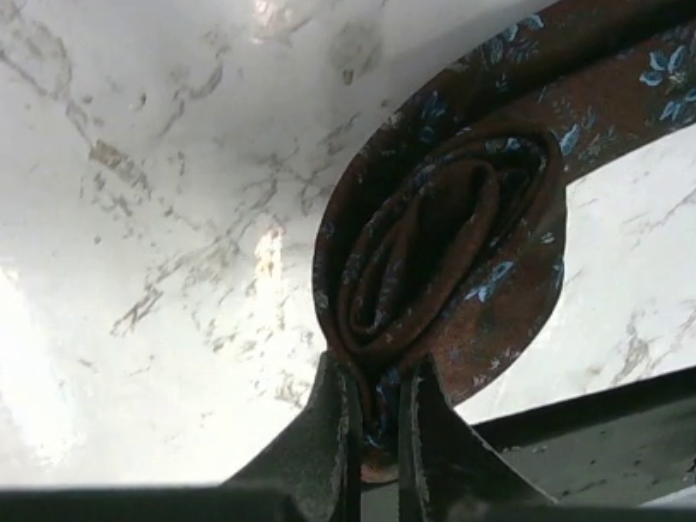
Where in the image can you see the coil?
[438, 250]

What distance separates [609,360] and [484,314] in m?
0.174

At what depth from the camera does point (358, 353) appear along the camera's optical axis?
0.412ft

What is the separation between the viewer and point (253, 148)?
162 millimetres

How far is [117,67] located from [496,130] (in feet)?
0.271

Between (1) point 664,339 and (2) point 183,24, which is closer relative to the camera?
(2) point 183,24

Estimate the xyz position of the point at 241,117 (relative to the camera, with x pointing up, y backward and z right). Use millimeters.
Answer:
(33, -155, -24)

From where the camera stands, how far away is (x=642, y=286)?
25.9 centimetres

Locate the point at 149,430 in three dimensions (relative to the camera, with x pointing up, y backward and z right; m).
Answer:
(-0.054, -0.216, -0.063)

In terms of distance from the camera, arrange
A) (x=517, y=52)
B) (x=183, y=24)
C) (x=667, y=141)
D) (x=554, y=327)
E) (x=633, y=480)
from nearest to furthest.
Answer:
(x=183, y=24) < (x=517, y=52) < (x=667, y=141) < (x=554, y=327) < (x=633, y=480)

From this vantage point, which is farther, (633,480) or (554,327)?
(633,480)

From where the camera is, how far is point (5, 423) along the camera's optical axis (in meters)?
0.193

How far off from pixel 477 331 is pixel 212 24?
0.084m

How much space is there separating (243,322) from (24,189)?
0.233ft

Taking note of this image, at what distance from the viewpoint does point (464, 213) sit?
0.140 m

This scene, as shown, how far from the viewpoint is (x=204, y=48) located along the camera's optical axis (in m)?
0.143

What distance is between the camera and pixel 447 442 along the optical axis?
9.2cm

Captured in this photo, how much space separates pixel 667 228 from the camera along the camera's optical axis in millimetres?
239
